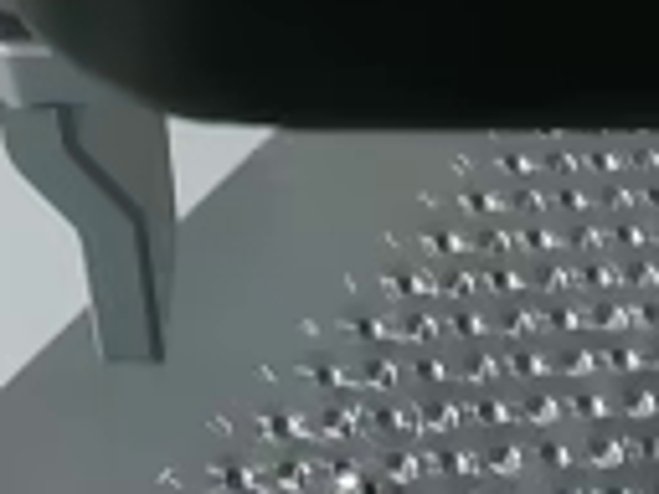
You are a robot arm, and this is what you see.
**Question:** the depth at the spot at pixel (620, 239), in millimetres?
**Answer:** 464mm

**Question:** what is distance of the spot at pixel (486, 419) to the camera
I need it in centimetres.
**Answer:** 42.0cm

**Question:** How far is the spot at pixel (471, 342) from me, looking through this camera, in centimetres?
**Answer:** 42.8cm

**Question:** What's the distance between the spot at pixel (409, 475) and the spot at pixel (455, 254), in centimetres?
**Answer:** 7.3cm

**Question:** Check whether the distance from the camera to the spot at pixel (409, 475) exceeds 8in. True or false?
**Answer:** True

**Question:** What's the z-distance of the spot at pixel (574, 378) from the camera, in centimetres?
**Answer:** 42.7cm

